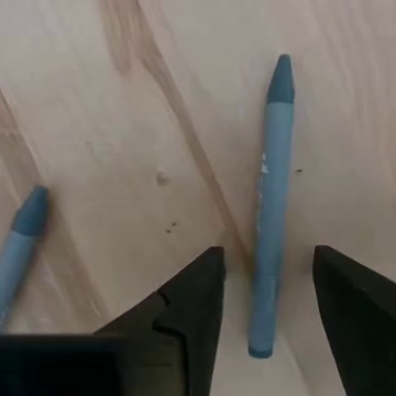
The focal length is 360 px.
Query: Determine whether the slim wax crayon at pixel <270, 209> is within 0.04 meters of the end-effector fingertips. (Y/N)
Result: Y.
